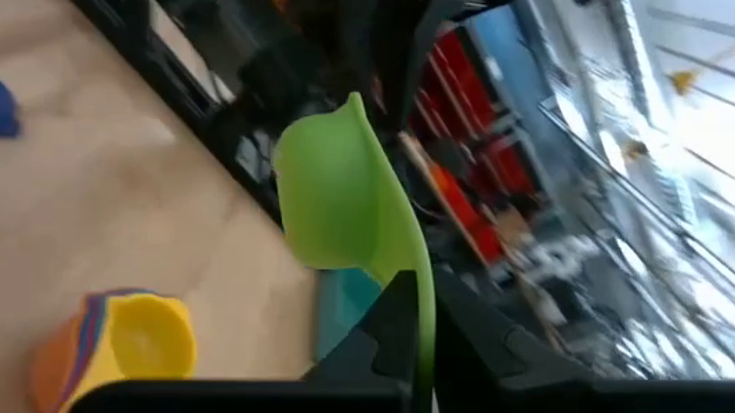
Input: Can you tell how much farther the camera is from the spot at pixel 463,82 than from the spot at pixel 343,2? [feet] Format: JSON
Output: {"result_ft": 12.4}
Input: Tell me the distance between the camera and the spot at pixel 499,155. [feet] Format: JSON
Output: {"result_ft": 13.9}
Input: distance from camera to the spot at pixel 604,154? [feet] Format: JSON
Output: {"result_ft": 13.8}
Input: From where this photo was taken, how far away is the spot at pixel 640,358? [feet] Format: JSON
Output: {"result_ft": 14.5}
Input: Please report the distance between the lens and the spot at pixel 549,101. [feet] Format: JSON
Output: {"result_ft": 13.6}
